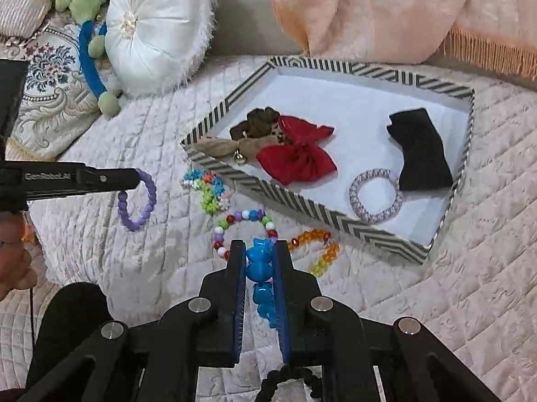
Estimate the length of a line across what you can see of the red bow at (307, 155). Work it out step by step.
Real size ≈ 7.2 cm
Opposite edges: (269, 145), (334, 163)
Size in the image = √((334 − 269)² + (163 − 145)²) = 67 px
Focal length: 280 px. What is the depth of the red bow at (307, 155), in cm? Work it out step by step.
Depth = focal length × real size ÷ size in the image = 280 × 7.2 ÷ 67 = 30.1 cm
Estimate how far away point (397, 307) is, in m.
0.19
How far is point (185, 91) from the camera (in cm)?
58.0
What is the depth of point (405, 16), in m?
0.32
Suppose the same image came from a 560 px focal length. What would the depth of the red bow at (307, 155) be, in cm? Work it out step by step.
Depth = focal length × real size ÷ size in the image = 560 × 7.2 ÷ 67 = 60.2 cm
